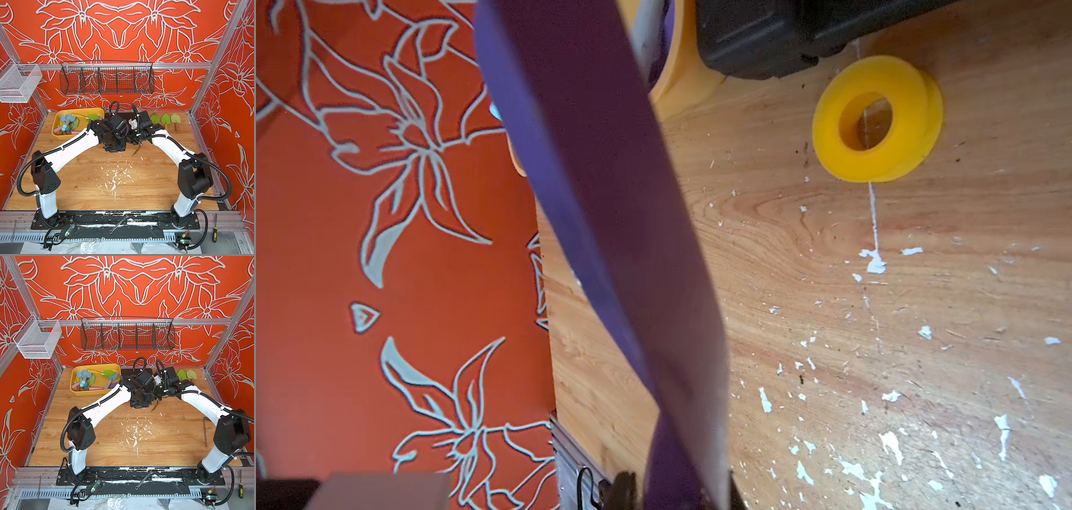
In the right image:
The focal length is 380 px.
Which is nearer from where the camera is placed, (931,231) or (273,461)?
(931,231)

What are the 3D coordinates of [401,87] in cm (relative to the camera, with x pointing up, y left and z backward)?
(22.8, 38.8, -58.3)

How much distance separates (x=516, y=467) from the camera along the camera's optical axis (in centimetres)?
72.0

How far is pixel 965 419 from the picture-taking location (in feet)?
0.64

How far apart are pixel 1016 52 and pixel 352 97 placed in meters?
0.71

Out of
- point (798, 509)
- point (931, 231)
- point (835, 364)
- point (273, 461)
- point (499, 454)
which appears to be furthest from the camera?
point (499, 454)

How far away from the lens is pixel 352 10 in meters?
0.55

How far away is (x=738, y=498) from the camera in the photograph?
0.238 ft

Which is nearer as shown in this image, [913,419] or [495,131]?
[913,419]

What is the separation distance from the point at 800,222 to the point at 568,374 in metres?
0.51

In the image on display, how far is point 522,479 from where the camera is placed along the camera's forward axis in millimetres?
727

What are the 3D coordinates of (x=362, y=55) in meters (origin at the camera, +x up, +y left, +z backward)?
(0.259, 0.419, -0.555)

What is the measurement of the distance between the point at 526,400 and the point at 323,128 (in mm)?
500

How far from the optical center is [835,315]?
248 millimetres

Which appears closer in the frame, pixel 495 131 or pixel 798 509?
pixel 798 509

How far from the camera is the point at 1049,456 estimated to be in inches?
6.67

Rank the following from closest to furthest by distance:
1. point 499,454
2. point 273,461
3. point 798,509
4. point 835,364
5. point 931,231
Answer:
point 931,231 < point 835,364 < point 798,509 < point 273,461 < point 499,454

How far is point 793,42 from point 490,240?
0.60 m

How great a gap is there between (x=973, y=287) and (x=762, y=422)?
7.23 inches

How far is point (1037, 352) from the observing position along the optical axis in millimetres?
170

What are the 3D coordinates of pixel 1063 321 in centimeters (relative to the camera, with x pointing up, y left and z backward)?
(-2.8, -17.8, -16.3)

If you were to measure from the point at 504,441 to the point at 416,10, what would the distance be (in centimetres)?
67.6

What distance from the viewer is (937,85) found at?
0.632 ft
